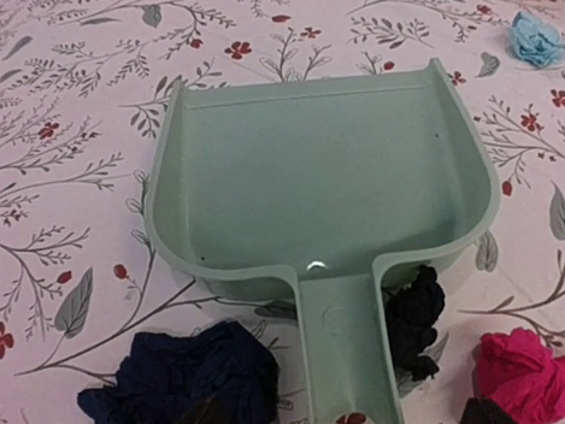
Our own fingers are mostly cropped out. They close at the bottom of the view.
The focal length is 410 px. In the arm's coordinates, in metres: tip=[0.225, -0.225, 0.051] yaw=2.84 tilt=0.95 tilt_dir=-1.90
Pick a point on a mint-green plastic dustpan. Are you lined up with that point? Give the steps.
Mint-green plastic dustpan: at (306, 190)
Where the gripper would land if lowered straight down: (343, 420)
Error right in the image ≈ -0.015 m
Error up in the image ≈ 0.096 m
Image right, in the arm's axes = (cos(yaw), sin(yaw)) = (cos(2.84), sin(2.84)) = (-0.955, 0.297)
Image up, in the arm's axes = (-sin(yaw), cos(yaw)) = (-0.297, -0.955)
Move = error right · image right + error up · image up = -0.015 · (-0.955, 0.297) + 0.096 · (-0.297, -0.955) = (-0.014, -0.096) m
Target = tip + move = (0.225, -0.225) + (-0.014, -0.096) = (0.211, -0.321) m
Length of the move = √((-0.014)² + (-0.096)²) = 0.097 m
Lined up (within 0.02 m)? 0.097 ≥ 0.02, so no
